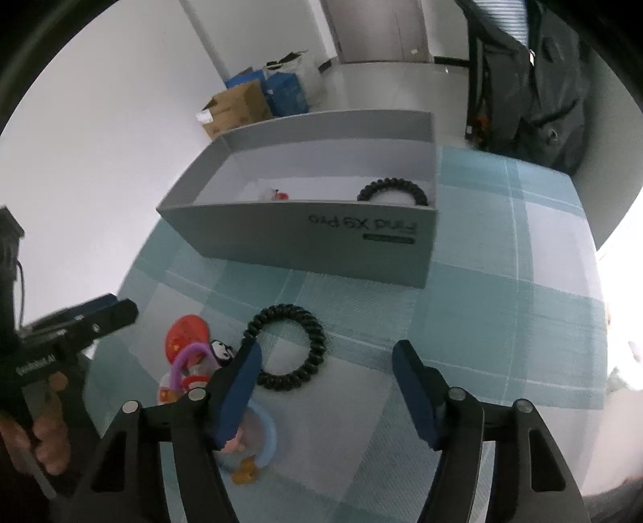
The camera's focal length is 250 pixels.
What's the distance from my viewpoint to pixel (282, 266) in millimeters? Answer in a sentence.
Pixel (282, 266) is at a depth of 164 mm.
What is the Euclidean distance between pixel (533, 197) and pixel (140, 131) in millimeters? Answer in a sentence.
The 3D distance between pixel (533, 197) and pixel (140, 131) comes to 1148 mm.
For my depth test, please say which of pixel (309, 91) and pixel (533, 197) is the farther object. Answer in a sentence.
Of pixel (309, 91) and pixel (533, 197), the one with the larger depth is pixel (309, 91).
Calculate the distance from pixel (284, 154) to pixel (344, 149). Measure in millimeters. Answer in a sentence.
The 3D distance between pixel (284, 154) and pixel (344, 149) comes to 53 mm.
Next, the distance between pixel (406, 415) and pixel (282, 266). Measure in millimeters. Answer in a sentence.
The actual distance between pixel (406, 415) and pixel (282, 266) is close to 119 mm.
